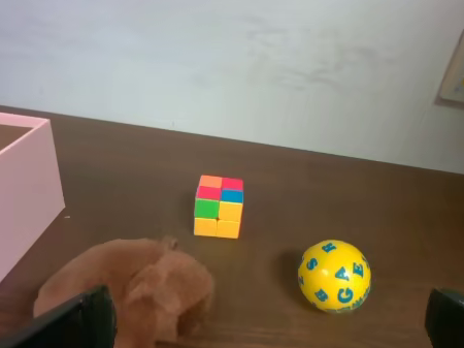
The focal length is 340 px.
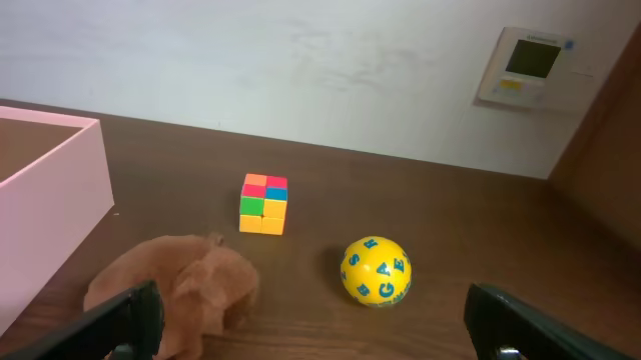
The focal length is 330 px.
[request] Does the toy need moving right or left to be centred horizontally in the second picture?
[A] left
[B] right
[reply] [B]
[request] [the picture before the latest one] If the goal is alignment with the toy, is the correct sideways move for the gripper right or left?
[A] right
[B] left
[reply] [B]
